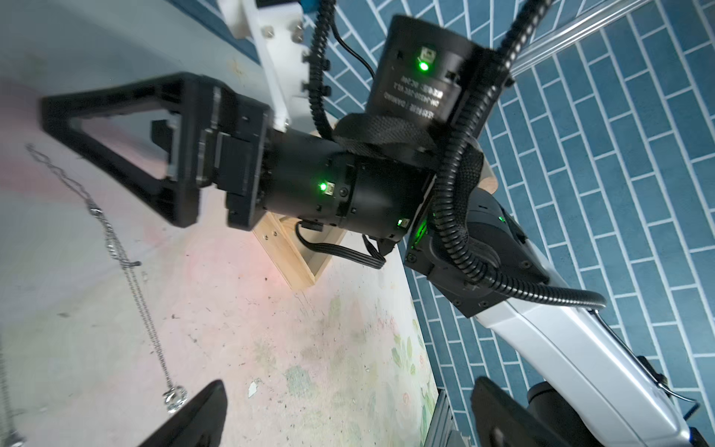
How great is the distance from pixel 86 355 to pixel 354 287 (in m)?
0.34

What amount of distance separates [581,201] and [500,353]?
0.39m

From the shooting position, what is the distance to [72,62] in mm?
191

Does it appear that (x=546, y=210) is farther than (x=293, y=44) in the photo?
Yes

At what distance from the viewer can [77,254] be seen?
16.6cm

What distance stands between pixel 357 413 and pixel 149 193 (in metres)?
0.38

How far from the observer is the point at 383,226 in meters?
0.15

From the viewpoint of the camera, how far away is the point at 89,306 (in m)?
0.17

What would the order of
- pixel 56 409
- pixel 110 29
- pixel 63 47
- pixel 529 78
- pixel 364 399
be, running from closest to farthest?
pixel 56 409 < pixel 63 47 < pixel 110 29 < pixel 364 399 < pixel 529 78

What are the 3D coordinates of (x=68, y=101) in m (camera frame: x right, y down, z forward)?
(-0.137, -0.064, 0.123)

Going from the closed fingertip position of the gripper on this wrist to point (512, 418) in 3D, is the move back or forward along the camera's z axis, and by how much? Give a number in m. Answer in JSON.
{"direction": "back", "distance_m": 0.025}

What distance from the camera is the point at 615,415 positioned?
182 millimetres

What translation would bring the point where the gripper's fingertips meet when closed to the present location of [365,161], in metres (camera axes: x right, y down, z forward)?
(0.009, -0.092, 0.049)

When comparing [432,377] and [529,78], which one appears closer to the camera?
[529,78]

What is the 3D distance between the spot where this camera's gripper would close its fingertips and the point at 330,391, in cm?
27.8

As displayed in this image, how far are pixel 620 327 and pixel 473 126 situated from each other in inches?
27.91

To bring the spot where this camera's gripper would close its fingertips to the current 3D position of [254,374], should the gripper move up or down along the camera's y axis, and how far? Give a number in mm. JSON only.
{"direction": "down", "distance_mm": 75}

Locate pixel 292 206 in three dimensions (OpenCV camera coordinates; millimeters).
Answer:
(-34, -18, 149)

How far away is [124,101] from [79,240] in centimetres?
10.7

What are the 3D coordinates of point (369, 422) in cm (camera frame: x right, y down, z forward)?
(3.1, 26.5, 38.9)

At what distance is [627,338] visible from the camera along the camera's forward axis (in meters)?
0.52

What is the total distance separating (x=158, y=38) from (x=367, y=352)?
47.2cm

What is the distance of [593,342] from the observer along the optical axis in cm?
16.6

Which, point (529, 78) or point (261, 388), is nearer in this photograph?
point (261, 388)

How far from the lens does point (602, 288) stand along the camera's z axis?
540mm

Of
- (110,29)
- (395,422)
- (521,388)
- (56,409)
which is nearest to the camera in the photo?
(56,409)

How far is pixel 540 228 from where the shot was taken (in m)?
0.59
